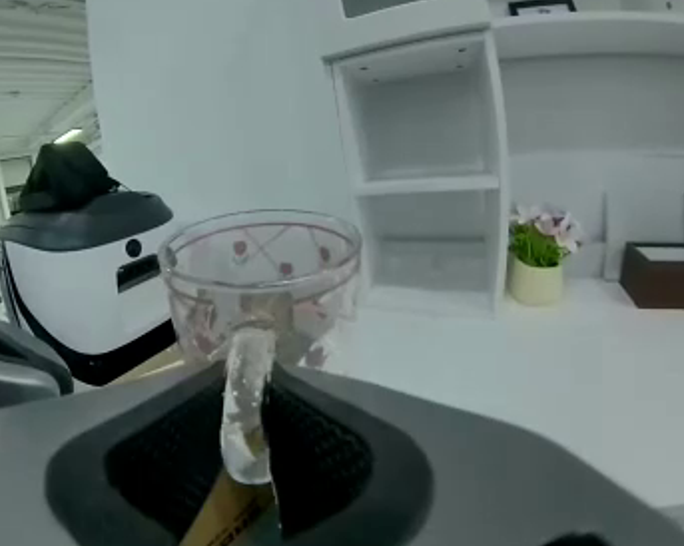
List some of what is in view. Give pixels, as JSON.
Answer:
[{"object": "cup", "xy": [260, 281]}]

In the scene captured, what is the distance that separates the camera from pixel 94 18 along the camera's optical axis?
84.2 cm

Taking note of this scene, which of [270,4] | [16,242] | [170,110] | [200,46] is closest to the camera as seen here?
[16,242]

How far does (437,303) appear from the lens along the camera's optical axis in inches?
25.20

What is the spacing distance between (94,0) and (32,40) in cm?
138.4

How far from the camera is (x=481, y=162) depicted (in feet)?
2.242

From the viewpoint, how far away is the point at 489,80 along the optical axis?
443 millimetres

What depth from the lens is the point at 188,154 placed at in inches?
37.59

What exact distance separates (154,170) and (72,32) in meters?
2.093

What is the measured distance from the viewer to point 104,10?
808 mm

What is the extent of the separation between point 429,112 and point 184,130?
844 mm

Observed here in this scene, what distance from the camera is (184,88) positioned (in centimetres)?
85.3

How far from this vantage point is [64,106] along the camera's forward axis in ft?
8.682

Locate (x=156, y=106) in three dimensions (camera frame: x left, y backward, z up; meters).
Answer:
(0.717, -0.926, 0.665)

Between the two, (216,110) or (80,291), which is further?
(216,110)

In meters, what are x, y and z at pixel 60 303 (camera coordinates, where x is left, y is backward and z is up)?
(0.684, -0.548, -0.110)

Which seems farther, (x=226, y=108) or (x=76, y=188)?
(x=226, y=108)

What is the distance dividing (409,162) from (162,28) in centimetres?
105.9
